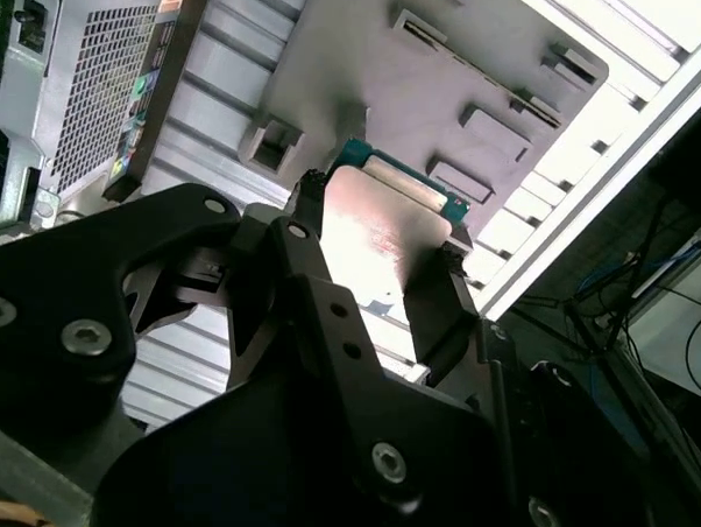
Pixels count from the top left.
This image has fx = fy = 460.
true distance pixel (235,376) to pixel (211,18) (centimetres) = 32
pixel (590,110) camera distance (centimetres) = 36
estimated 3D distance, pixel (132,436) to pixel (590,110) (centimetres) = 40
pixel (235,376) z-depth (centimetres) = 10
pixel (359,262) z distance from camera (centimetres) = 15
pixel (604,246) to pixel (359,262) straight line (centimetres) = 142
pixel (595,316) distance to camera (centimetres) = 140
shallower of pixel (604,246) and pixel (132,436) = pixel (132,436)
